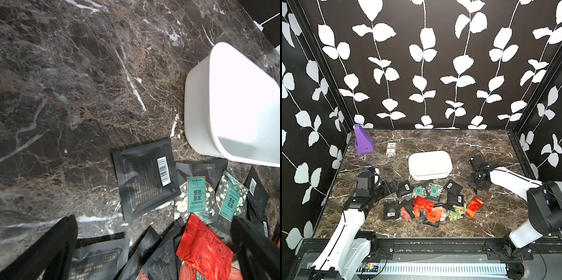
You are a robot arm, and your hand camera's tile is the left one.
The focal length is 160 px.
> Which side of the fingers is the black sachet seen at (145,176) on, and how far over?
left 1.5cm
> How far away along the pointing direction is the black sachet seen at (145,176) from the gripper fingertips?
approximately 9.4cm
